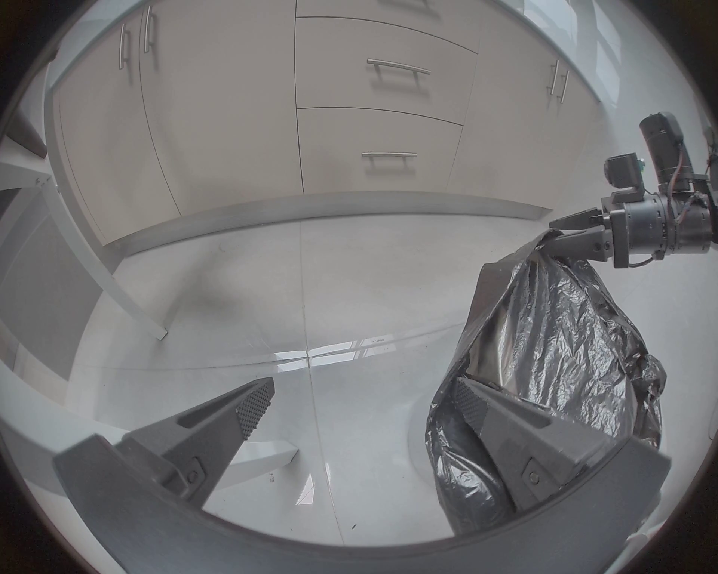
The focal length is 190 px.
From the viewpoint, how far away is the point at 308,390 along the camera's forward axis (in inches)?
11.33

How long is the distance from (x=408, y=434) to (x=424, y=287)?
12.34 inches

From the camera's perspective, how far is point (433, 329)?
37.6cm

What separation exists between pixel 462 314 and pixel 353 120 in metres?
0.53

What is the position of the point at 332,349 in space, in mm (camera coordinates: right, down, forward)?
(-47, 112, 339)

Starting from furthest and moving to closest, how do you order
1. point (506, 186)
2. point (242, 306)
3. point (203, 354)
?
point (506, 186), point (242, 306), point (203, 354)

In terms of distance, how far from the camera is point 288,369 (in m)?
0.31

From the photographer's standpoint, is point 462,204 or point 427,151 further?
point 462,204

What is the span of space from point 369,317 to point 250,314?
24.9 centimetres

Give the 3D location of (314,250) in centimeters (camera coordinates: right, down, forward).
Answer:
(-12.0, -10.1, 51.6)

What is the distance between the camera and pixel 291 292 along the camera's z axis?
417 mm

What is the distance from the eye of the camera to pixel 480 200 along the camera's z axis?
0.68 m

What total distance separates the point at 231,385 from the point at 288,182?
486 mm

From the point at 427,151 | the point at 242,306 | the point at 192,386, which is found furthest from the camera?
the point at 427,151

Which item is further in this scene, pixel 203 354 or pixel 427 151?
pixel 427 151

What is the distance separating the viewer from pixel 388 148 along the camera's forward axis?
0.45 meters

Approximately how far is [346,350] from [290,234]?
0.40 m

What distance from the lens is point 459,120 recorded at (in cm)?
40.2

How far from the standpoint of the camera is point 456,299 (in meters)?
0.43

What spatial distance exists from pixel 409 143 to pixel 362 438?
2.172ft

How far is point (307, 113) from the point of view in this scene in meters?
0.34

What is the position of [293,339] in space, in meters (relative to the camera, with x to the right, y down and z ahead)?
(-0.121, 0.098, 0.345)

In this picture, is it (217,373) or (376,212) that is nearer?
(217,373)
